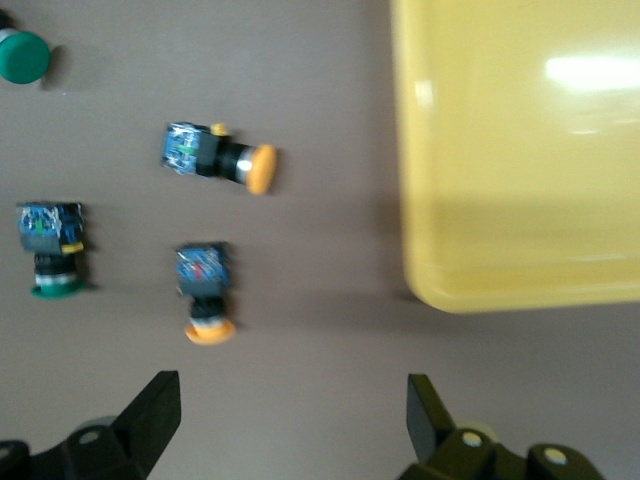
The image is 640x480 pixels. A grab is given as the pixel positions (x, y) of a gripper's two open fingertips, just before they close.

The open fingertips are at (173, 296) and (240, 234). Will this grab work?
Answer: Yes

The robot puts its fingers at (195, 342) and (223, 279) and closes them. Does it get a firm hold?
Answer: No

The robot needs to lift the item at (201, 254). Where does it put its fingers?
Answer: [[174, 306], [249, 302]]

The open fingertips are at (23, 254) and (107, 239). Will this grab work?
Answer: Yes

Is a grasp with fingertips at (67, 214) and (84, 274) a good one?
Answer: No

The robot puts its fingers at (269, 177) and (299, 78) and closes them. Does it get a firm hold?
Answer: No

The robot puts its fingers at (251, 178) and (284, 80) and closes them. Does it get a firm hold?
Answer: No

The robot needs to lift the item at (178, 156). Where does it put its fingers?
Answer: [[216, 190], [231, 112]]

